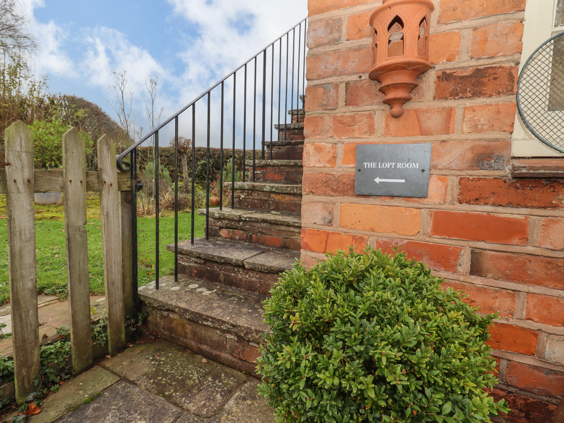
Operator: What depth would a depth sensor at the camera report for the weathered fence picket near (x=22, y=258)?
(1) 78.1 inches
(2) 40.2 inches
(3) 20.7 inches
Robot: (2) 40.2 inches
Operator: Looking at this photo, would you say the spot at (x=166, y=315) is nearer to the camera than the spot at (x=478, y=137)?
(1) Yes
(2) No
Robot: (2) No
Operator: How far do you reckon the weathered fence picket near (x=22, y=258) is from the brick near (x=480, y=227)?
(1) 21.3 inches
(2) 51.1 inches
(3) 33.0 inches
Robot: (2) 51.1 inches
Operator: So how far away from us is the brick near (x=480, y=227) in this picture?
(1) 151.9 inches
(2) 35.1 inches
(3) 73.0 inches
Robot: (2) 35.1 inches
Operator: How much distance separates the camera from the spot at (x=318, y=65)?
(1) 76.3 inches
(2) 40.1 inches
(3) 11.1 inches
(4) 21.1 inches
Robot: (2) 40.1 inches
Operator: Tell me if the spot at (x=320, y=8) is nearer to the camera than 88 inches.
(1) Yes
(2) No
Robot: (1) Yes
